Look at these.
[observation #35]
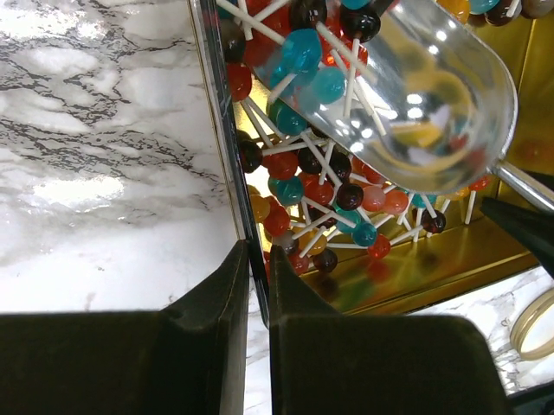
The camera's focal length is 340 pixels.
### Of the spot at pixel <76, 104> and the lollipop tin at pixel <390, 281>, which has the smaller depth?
the spot at pixel <76, 104>

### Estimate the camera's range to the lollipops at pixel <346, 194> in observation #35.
16.8 centimeters

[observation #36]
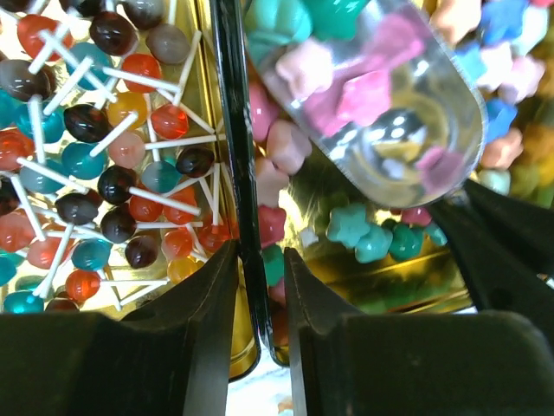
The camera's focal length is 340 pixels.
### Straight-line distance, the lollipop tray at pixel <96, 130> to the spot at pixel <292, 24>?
8.0 centimeters

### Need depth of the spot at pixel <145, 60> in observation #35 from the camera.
13.4 centimeters

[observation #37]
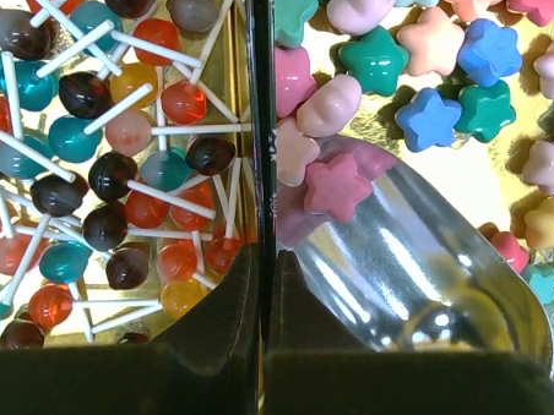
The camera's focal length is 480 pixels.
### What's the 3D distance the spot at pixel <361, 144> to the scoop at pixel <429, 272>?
5.2 centimeters

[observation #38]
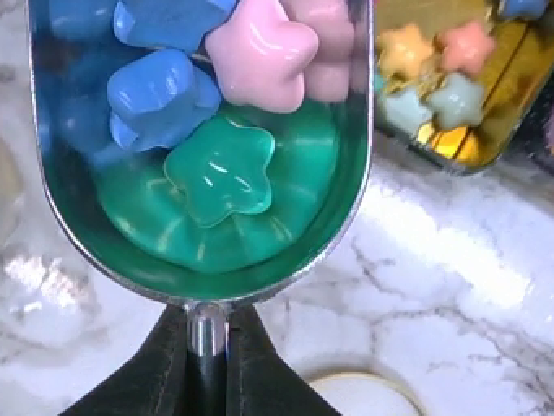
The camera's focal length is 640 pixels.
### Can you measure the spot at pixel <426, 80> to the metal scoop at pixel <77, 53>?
19.0 centimeters

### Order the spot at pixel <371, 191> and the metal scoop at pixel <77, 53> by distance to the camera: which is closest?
the metal scoop at pixel <77, 53>

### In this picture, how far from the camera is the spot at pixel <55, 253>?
27.6 centimeters

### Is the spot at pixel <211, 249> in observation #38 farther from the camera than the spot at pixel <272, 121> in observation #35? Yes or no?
no

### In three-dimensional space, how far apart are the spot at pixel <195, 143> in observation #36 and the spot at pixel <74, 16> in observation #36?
5.8 centimeters

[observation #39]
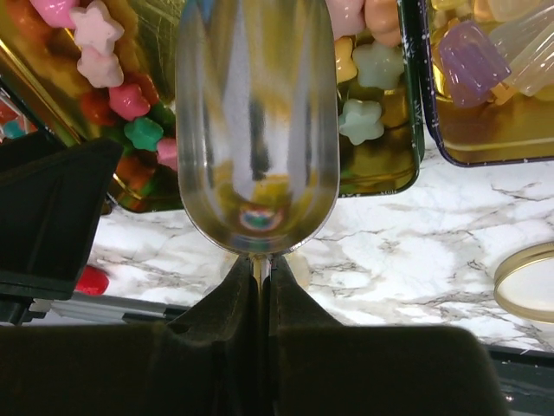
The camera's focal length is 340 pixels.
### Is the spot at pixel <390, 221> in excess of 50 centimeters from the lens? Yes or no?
no

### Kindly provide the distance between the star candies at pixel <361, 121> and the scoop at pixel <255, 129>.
6.4 centimeters

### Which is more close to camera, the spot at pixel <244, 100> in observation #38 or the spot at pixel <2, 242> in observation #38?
the spot at pixel <244, 100> in observation #38

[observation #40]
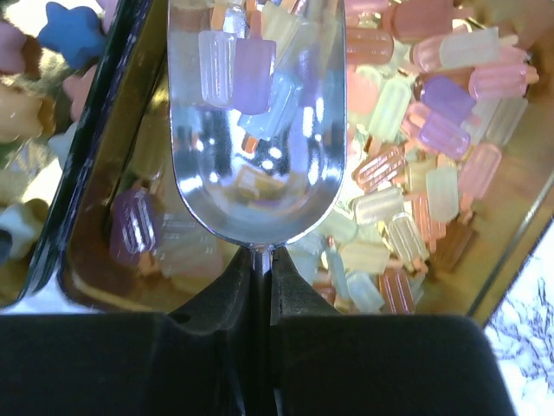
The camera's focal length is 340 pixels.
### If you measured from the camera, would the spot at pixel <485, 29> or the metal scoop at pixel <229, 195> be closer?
the metal scoop at pixel <229, 195>

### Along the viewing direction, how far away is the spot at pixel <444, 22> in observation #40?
15.0 centimeters

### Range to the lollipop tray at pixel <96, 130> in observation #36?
12.4 centimeters

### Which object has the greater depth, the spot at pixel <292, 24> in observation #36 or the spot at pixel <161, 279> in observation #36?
the spot at pixel <161, 279> in observation #36

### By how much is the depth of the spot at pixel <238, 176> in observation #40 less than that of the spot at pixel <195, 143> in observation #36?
2.6 centimeters

